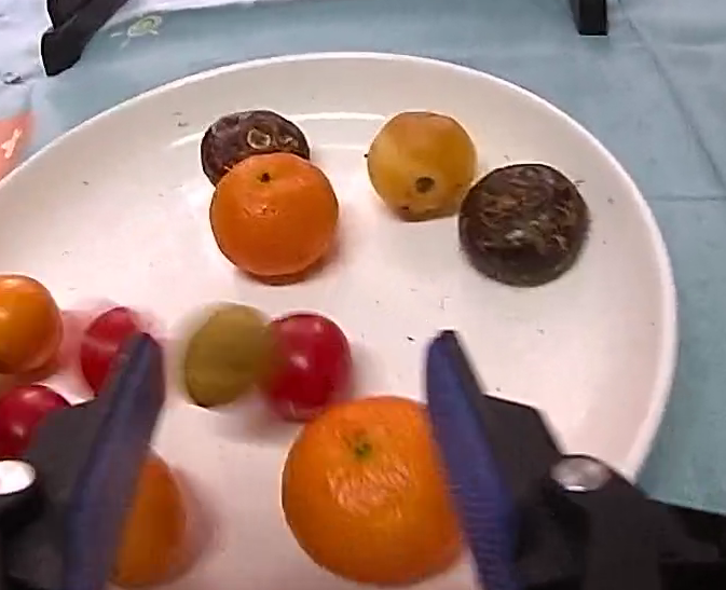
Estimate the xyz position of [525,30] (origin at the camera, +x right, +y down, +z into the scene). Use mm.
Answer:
(94, -144, 343)

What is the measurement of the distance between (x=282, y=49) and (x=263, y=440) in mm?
243

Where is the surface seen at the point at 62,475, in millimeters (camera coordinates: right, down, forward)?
(-39, 25, 79)

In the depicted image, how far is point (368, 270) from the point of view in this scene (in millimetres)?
232

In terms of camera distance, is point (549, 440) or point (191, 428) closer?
point (549, 440)

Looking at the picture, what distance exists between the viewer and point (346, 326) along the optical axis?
8.54 inches

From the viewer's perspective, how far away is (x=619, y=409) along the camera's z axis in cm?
16.0

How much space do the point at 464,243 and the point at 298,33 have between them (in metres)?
0.210

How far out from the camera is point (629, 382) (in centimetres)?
16.5

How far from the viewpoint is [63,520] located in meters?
0.073

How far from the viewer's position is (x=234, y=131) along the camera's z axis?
0.255 metres

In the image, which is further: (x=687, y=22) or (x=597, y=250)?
(x=687, y=22)

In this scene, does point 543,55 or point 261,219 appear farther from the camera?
point 543,55

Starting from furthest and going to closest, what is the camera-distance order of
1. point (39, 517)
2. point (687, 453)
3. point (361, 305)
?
point (361, 305) > point (687, 453) > point (39, 517)

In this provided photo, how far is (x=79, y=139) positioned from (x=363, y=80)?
12.8 cm

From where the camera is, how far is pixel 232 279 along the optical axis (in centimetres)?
23.7

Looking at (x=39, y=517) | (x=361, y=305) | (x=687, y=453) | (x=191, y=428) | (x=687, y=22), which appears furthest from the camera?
(x=687, y=22)

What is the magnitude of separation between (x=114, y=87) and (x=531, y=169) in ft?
0.804

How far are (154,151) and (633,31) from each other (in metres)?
0.259

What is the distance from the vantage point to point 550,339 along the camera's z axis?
0.201 metres

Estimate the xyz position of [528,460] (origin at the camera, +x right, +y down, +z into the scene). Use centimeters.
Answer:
(2.3, 2.3, 8.8)

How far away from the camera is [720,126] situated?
25.3cm

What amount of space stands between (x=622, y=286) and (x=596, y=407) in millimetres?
40
